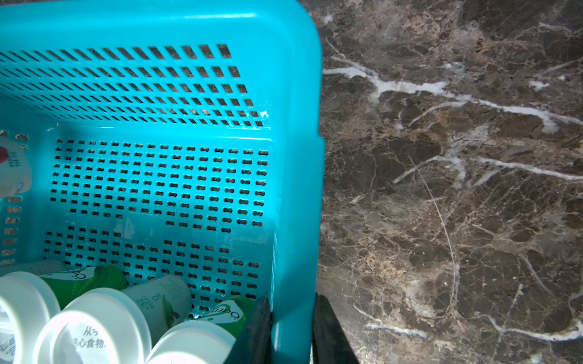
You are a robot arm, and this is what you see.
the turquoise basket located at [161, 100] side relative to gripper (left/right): left
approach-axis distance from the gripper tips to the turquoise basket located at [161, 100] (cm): 10.9
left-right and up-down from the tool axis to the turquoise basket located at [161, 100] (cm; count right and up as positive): -10.2, 7.3
